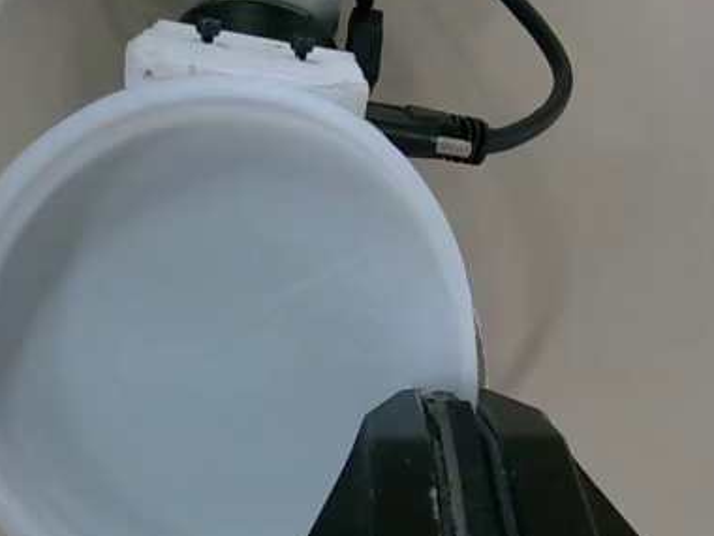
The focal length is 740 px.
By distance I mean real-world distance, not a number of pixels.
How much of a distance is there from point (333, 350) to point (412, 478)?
37 mm

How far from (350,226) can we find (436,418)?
0.03 m

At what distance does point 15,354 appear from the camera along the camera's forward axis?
95 millimetres

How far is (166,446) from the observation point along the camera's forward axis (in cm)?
10.1

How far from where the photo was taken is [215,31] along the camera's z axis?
16.3 cm

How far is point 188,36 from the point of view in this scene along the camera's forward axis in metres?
0.16

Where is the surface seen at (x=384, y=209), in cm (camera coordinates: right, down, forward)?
(0.4, -0.7, 9.7)

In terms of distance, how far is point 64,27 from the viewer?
9.54 inches

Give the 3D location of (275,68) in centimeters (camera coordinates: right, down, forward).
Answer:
(-1.6, -3.9, 15.1)

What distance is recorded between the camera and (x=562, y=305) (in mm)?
260

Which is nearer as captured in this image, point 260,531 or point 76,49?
point 260,531

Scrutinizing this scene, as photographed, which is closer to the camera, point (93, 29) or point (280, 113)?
point (280, 113)

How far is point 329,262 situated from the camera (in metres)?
0.10

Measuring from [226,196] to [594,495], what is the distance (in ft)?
0.20

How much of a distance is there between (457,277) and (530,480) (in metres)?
0.03

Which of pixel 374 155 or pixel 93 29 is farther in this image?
pixel 93 29

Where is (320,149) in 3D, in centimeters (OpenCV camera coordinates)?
(-0.5, -1.5, 9.4)

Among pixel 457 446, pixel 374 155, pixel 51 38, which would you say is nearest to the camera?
pixel 457 446

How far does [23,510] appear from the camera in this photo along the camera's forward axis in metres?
0.09

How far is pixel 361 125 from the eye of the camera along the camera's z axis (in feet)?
0.30

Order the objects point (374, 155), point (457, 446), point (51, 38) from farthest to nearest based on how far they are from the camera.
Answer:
point (51, 38) → point (374, 155) → point (457, 446)
